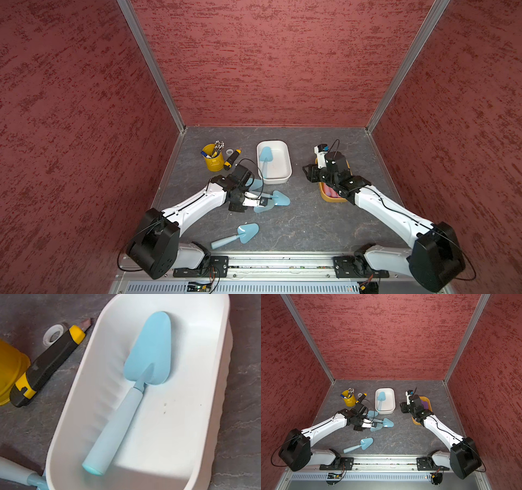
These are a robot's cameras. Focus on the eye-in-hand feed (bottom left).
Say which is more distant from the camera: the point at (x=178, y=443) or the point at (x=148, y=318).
The point at (x=148, y=318) sits farther back.

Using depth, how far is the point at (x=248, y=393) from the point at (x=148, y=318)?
I get 16.3 cm.

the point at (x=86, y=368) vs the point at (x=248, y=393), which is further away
The farther one is the point at (x=86, y=368).

